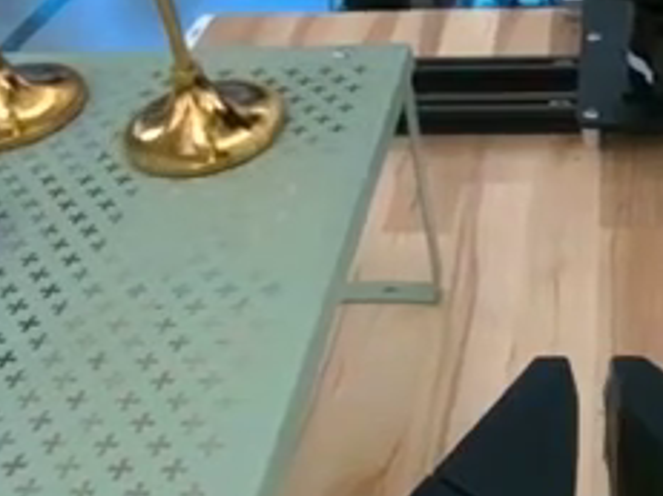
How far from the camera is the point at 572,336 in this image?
48.8 cm

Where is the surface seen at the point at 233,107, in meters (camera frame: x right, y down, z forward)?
(-0.038, -0.058, 0.397)

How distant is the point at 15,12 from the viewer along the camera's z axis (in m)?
3.413

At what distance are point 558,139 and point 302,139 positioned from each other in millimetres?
295

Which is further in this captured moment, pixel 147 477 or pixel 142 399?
pixel 142 399

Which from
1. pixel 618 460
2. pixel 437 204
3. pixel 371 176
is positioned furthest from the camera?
pixel 437 204

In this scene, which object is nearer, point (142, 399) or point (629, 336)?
point (142, 399)

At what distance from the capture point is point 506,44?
74.6cm

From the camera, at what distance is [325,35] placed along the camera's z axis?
2.651 feet

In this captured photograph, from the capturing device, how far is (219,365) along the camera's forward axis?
301mm

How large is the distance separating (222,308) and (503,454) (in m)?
0.251

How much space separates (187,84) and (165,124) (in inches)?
0.75

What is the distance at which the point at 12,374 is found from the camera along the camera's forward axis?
1.048 feet

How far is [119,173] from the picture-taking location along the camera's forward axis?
0.400 metres

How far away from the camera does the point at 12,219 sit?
15.25 inches

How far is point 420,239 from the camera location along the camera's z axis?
1.887 feet

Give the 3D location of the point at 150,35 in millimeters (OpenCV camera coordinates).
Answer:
(-555, -675, 3106)

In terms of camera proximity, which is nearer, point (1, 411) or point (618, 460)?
point (618, 460)

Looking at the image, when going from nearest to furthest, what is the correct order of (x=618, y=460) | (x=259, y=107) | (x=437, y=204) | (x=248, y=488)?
(x=618, y=460)
(x=248, y=488)
(x=259, y=107)
(x=437, y=204)

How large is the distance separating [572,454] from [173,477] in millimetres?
208

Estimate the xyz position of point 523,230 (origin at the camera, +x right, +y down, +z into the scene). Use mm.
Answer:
(119, -11, 565)

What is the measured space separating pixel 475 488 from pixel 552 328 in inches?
17.36

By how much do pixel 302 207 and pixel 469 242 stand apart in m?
0.229
